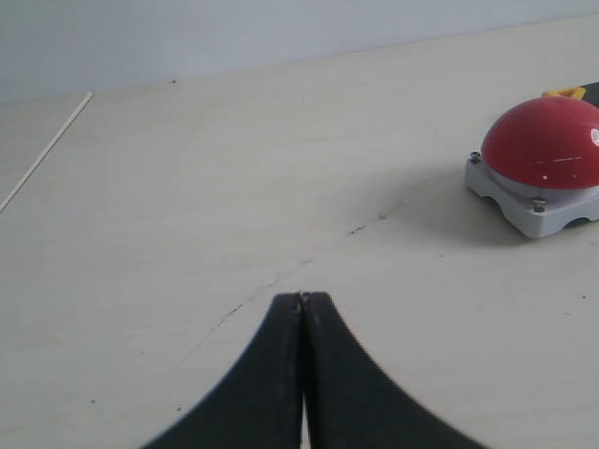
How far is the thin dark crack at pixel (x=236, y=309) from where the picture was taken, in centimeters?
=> 33.3cm
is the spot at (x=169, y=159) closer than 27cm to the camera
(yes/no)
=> no
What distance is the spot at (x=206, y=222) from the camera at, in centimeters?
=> 41.3cm
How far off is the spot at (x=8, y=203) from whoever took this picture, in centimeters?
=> 49.0cm
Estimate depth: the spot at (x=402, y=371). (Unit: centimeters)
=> 27.9cm
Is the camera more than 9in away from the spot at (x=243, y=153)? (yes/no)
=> yes
